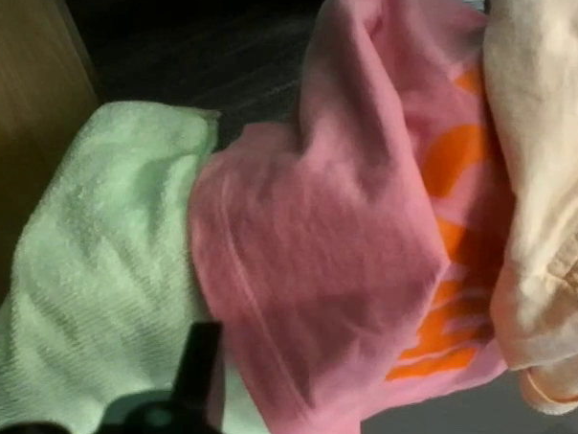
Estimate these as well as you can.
Which of point [128, 186] or point [261, 373] is the shorter distance from the camera?
Answer:
It looks like point [261, 373] is nearer.
Do you see a pink cloth anywhere? Reply YES or NO.
Answer:
YES
Which has the lower depth value, the green towel located at [106, 287] or point [555, 350]?
Answer:
Point [555, 350] is nearer the lens.
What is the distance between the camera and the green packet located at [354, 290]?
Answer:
No green packet in view, so I can't say.
